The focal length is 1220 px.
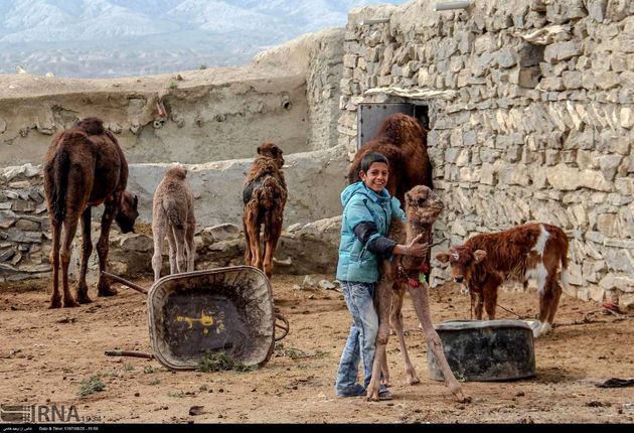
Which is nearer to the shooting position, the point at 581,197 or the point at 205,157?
the point at 581,197

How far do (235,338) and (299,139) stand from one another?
42.7 ft

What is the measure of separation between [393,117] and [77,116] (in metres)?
9.63

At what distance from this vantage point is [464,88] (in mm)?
14016

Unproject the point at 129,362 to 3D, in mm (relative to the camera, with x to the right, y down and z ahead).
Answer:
(-1580, 1225, 10242)

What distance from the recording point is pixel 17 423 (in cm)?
739

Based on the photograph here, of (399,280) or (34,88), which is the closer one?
(399,280)

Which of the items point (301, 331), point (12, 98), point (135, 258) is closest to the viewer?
point (301, 331)

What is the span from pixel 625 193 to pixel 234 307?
12.0 feet

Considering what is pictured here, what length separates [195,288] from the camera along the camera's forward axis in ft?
32.3

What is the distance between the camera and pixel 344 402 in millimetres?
7906

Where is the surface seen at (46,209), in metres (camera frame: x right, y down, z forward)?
(-3.64, -0.09, 16.38)

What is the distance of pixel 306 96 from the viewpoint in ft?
73.8

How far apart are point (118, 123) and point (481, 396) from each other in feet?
50.7

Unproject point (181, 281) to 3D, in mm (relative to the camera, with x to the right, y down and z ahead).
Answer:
(-1087, 521, 9766)

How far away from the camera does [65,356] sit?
10.7 m

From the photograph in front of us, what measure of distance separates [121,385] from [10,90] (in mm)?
14246

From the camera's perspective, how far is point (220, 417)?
762cm

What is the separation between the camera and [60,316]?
1329cm

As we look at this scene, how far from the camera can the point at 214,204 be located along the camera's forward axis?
672 inches

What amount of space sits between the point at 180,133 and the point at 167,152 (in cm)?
43

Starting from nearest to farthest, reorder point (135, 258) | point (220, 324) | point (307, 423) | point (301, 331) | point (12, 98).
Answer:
1. point (307, 423)
2. point (220, 324)
3. point (301, 331)
4. point (135, 258)
5. point (12, 98)

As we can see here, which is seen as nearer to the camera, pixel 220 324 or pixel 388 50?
pixel 220 324
